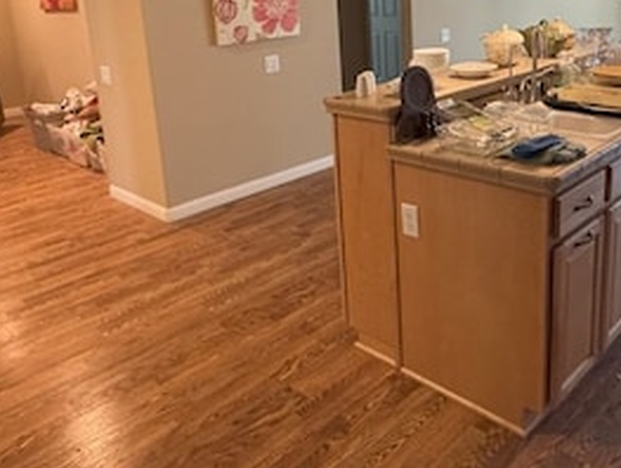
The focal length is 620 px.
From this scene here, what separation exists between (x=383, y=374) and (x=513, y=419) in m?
0.55

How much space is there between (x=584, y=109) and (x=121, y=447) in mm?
2172

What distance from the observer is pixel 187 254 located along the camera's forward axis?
3.71 m

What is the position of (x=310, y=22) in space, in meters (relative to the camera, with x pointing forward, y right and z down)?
(4.39, 0.01, -1.58)

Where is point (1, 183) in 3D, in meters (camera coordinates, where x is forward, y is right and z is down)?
(5.24, -2.41, -0.47)

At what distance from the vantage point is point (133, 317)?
3.13 meters

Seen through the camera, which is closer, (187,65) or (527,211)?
(527,211)

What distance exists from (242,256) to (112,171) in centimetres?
156

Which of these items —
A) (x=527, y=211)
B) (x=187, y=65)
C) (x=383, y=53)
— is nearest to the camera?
(x=527, y=211)

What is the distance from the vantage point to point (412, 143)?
2.19 meters

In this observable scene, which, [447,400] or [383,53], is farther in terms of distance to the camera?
[383,53]

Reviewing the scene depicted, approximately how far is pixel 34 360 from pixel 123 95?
6.22 feet

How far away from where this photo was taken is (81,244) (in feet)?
13.0

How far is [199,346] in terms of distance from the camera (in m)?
2.87

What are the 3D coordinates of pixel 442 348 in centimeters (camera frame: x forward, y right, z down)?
(239, 51, 40)

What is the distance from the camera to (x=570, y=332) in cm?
214

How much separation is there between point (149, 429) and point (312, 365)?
25.1 inches

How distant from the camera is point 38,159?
19.2 ft

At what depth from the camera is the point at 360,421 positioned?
236 cm

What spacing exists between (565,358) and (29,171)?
4744 mm

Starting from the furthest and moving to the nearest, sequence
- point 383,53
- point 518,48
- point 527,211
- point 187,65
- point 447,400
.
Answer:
point 383,53, point 187,65, point 518,48, point 447,400, point 527,211

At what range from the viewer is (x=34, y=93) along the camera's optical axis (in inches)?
290
